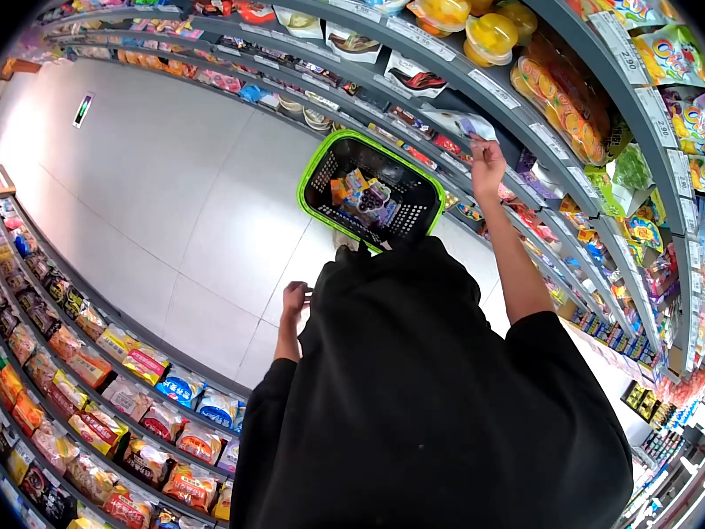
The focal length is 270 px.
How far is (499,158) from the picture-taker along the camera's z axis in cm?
43.4

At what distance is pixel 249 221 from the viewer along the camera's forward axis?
1.37m

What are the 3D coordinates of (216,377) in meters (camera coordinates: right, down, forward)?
(-0.892, 0.723, 1.493)

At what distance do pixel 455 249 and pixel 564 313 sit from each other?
118.5 centimetres

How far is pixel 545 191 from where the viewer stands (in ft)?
1.99

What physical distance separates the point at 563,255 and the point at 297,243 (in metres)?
1.28

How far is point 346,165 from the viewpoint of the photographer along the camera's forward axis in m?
1.37

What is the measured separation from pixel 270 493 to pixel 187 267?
4.991ft

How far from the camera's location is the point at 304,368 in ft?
1.15

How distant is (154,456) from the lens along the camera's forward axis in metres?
0.77

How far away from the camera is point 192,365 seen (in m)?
1.47

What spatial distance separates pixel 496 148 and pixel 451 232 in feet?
3.60

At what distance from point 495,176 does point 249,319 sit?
1446 mm

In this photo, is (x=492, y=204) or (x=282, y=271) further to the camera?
(x=282, y=271)

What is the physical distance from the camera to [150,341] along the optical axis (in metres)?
1.40

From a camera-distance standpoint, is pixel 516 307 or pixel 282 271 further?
pixel 282 271

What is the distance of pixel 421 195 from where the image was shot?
1350mm

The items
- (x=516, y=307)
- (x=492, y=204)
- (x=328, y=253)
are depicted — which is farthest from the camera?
(x=328, y=253)

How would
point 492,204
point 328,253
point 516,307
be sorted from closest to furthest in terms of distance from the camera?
1. point 516,307
2. point 492,204
3. point 328,253

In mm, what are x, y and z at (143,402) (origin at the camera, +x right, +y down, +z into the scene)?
(-1155, 738, 1008)

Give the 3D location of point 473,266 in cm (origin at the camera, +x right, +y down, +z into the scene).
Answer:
(74.6, 0.8, 156.2)

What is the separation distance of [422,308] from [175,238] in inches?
59.82
